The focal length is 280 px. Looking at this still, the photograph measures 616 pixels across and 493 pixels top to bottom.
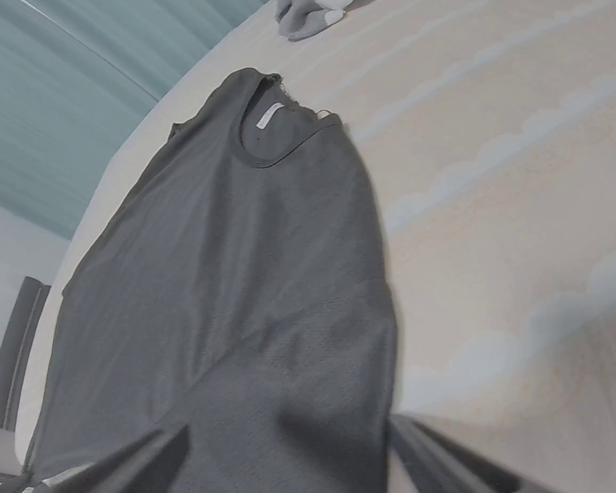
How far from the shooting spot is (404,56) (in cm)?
20.1

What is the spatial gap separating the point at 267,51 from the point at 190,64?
49.01 inches

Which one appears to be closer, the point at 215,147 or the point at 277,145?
the point at 277,145

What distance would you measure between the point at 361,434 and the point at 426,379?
3.3 cm

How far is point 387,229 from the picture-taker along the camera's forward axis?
5.32 inches

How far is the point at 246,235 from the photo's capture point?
0.191 metres

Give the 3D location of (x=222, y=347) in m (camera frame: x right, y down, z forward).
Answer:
(-0.050, 0.059, 0.150)

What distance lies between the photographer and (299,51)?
13.03 inches

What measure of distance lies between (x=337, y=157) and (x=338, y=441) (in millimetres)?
159

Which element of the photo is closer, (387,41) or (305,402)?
(305,402)

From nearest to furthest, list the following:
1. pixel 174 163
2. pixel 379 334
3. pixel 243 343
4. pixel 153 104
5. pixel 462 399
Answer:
1. pixel 462 399
2. pixel 379 334
3. pixel 243 343
4. pixel 174 163
5. pixel 153 104

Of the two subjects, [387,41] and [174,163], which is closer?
[387,41]

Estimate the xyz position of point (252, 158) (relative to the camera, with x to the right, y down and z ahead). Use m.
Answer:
(-0.048, -0.078, 0.237)

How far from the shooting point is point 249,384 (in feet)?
0.397

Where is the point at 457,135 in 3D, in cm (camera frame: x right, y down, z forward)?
(8.1, -6.1, 13.8)

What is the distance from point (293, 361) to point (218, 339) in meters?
0.062

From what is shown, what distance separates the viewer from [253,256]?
0.176 m

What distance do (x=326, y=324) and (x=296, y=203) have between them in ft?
0.284

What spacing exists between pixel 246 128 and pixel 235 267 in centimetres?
16.4

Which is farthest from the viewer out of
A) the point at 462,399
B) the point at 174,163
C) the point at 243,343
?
the point at 174,163

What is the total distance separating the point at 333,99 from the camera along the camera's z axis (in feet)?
0.731

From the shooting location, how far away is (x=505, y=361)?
0.080m

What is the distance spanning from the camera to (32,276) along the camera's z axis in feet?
5.603
